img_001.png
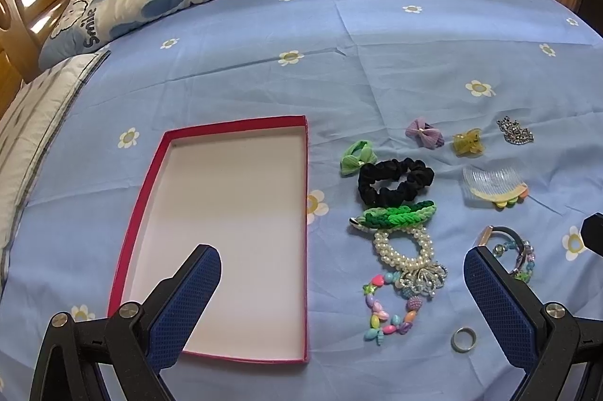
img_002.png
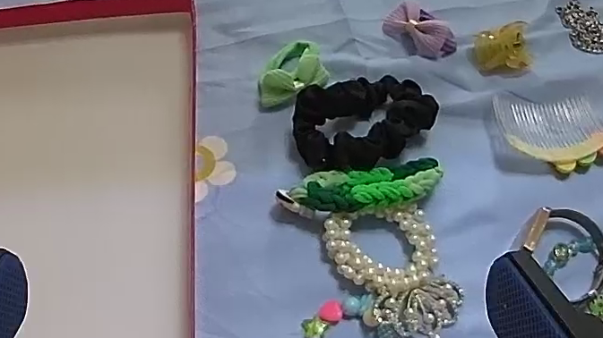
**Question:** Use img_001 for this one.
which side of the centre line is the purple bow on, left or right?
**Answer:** right

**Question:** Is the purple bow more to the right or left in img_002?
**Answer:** right

